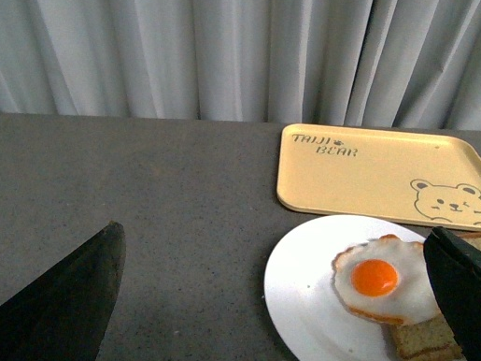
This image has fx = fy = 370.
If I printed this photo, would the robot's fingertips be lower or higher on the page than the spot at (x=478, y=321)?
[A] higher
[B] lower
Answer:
A
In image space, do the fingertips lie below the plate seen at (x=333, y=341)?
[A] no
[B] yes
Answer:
A
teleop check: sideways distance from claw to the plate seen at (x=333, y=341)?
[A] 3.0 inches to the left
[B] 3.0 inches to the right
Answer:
B
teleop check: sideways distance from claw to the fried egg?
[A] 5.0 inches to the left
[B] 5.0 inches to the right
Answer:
B
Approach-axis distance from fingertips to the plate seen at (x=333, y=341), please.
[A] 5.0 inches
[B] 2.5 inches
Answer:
A
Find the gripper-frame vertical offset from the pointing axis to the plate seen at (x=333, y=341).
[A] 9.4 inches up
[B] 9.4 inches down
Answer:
B
